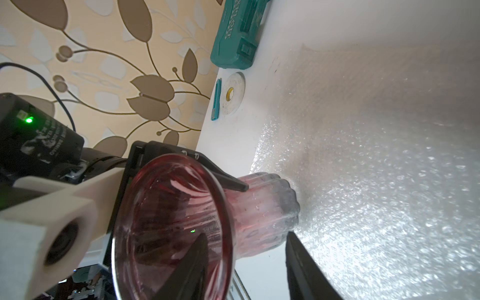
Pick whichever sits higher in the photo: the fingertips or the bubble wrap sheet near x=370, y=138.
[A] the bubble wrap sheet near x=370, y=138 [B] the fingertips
A
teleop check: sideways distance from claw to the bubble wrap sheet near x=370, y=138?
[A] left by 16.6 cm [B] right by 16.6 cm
B
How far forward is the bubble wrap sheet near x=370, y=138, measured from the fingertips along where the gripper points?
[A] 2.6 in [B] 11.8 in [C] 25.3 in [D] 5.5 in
D
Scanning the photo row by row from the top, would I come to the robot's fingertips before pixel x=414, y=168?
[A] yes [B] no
B
